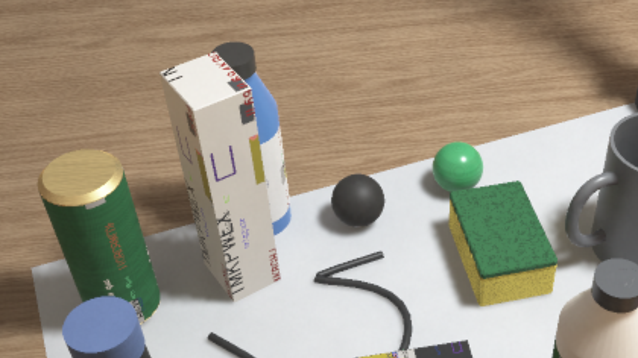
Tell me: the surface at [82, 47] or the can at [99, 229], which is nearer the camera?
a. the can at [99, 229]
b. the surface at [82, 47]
a.

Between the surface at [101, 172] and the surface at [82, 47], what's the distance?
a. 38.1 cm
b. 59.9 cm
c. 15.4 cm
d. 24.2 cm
a.

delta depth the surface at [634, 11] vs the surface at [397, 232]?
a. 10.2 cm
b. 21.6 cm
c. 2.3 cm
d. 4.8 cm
b.

